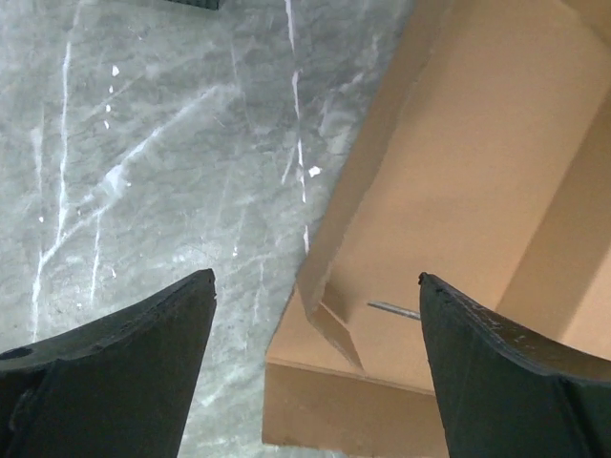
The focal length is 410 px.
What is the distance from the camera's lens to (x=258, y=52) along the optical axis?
24.7 centimetres

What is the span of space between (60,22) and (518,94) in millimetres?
293

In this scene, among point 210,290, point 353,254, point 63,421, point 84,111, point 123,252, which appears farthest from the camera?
point 353,254

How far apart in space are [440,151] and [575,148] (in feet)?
0.405

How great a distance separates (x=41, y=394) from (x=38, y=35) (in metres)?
0.225

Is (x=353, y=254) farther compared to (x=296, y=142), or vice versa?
(x=353, y=254)

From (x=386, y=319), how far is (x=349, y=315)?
3.1 cm

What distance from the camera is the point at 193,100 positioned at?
0.810 feet

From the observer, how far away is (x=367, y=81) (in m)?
0.265

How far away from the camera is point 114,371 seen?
3.27 inches

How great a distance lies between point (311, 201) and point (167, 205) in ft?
0.301

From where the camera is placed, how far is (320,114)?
26.5cm

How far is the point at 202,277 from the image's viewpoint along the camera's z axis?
5.46 inches

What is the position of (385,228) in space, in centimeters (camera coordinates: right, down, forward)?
(5.8, 0.0, 29.8)

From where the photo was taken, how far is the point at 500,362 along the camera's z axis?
0.074m

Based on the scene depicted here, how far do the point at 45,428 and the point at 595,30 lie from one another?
0.385 meters

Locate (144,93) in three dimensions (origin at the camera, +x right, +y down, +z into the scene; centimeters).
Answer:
(-9.1, -7.7, 24.0)

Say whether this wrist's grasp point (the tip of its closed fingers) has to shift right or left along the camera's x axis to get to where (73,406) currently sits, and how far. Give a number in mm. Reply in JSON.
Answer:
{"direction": "left", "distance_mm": 43}

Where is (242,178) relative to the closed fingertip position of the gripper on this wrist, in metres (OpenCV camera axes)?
(-0.044, -0.050, 0.117)

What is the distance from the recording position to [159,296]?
0.117 meters

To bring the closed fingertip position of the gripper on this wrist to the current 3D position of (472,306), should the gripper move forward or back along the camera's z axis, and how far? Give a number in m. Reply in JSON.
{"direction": "back", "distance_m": 0.044}

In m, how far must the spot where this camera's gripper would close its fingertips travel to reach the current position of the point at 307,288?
0.116

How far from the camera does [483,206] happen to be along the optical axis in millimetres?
312

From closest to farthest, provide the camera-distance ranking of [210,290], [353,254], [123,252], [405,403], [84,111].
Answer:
1. [210,290]
2. [84,111]
3. [123,252]
4. [353,254]
5. [405,403]

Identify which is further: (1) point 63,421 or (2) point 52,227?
(2) point 52,227

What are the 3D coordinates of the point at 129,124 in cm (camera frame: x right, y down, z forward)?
(-10.1, -6.0, 24.3)

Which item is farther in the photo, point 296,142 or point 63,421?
point 296,142
